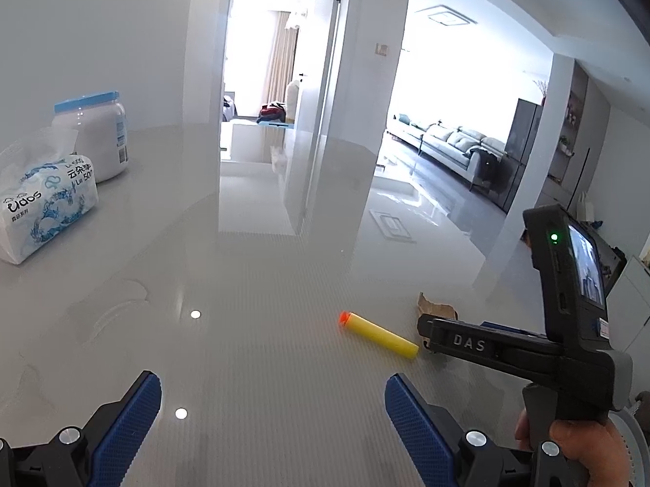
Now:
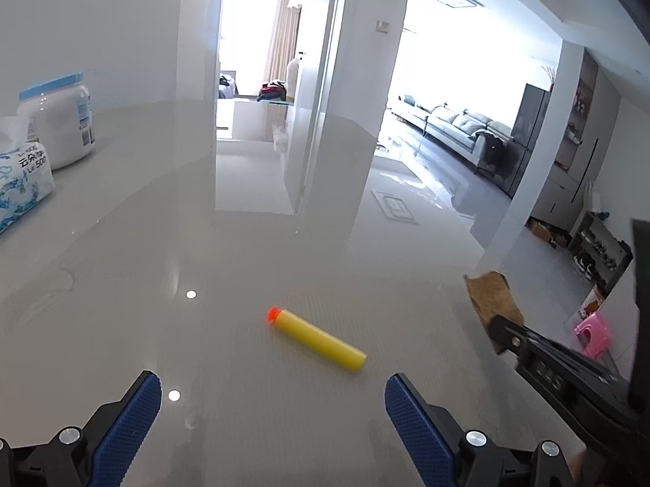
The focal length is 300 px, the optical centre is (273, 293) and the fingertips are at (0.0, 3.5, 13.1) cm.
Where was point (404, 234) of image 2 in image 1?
[401, 253]
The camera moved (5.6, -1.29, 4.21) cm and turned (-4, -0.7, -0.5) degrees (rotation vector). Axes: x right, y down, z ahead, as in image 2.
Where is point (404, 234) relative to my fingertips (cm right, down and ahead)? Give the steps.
Same point in image 1: (401, 253)
Lens distortion: too large to triangulate
Depth ≈ 31.7 cm
Right of the camera ≈ 15.0 cm
Down from the camera ≈ -6.8 cm
Offset = (right, down, depth) − fingertips = (15.0, -6.8, 31.7) − (0.0, 3.5, 13.1) = (15.0, -10.3, 18.6) cm
Is that point where the fingertips would close? no
